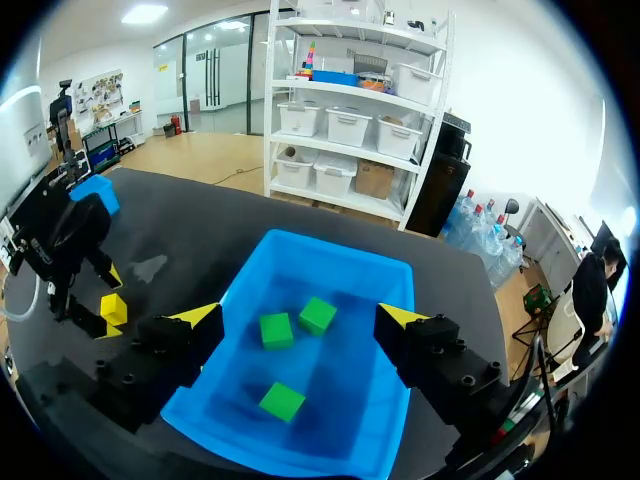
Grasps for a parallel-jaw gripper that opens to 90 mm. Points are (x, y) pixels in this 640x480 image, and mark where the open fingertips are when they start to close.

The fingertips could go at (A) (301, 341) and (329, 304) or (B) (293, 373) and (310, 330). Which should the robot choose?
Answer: A

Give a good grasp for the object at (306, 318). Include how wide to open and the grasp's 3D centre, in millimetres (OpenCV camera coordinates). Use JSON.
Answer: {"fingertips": [[296, 311], [337, 332]], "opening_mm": 53, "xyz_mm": [10, 99, 222]}

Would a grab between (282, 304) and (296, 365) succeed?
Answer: Yes

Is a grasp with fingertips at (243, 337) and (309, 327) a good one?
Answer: No

